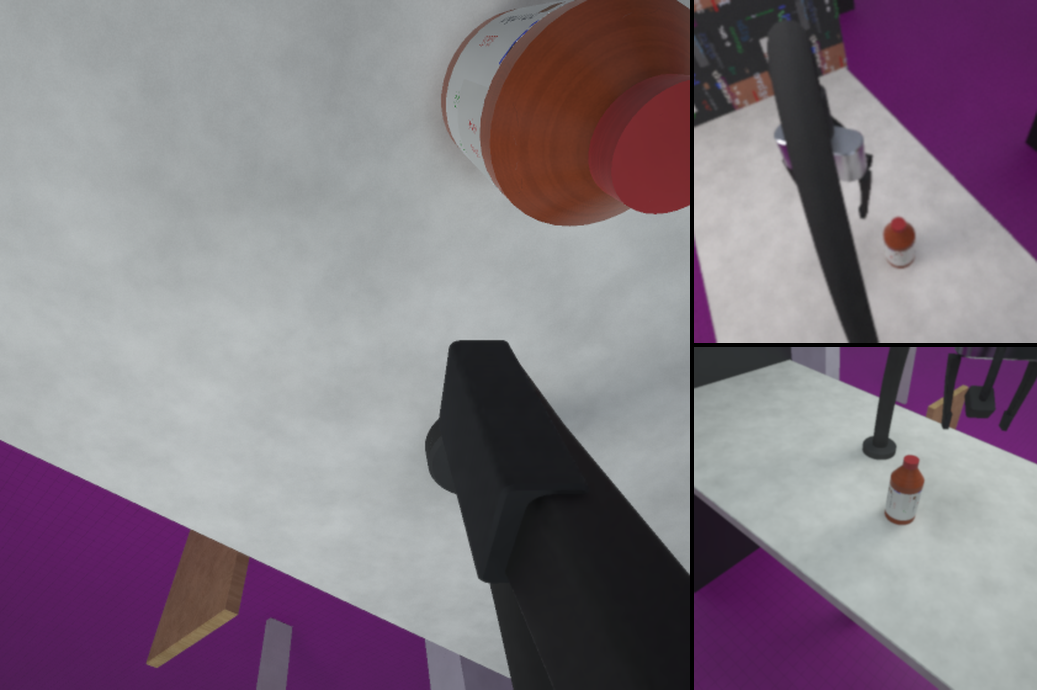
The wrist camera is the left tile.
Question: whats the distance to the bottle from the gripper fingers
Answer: 12.5 centimeters in a straight line.

